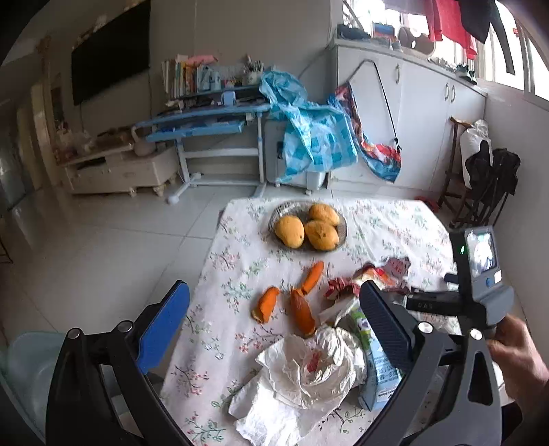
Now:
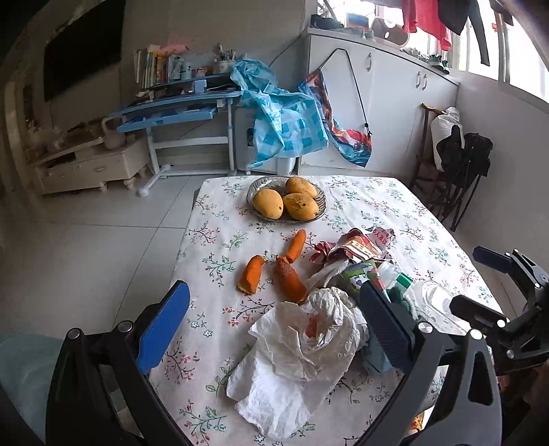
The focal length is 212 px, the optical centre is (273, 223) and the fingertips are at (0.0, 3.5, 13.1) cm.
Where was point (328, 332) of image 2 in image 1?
[327, 370]
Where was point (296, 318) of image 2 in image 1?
[301, 351]
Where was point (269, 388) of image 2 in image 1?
[267, 411]
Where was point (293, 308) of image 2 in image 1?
[299, 342]
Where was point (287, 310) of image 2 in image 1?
[294, 342]
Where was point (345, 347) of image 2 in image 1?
[340, 386]
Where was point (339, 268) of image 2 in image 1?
[348, 307]
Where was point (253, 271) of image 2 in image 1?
[268, 301]
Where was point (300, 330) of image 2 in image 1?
[302, 363]
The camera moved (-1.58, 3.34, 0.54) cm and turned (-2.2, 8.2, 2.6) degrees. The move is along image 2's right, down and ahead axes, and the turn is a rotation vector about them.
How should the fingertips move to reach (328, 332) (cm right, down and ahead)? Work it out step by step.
In image 1: (327, 370)
Lens distortion: too large to triangulate
Estimated depth ~ 16.3 cm
Right of the camera ~ 4.8 cm
Down from the camera ~ 9.5 cm
Offset = (right, down, depth) - fingertips = (4.8, 9.5, 16.3) - (0.0, 3.5, 13.1) = (4.8, 6.0, 3.2) cm
Between the fingers? no
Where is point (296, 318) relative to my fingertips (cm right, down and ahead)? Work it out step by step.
In image 1: (301, 351)
Lens distortion: too large to triangulate
Estimated depth ~ 19.0 cm
Right of the camera ~ 2.3 cm
Down from the camera ~ 9.2 cm
Offset = (right, down, depth) - fingertips = (2.3, 9.2, 19.0) - (0.0, 3.5, 13.1) = (2.3, 5.7, 5.9) cm
Between the fingers? no
